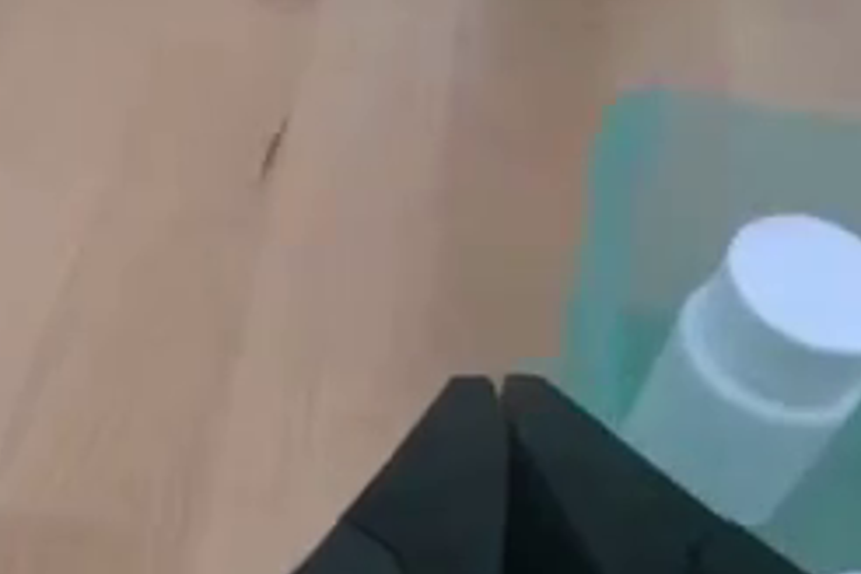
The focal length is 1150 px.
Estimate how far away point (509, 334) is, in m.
0.295
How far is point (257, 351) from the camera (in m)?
0.280
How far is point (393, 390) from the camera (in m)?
0.278
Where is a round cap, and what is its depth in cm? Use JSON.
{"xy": [799, 327], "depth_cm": 21.3}
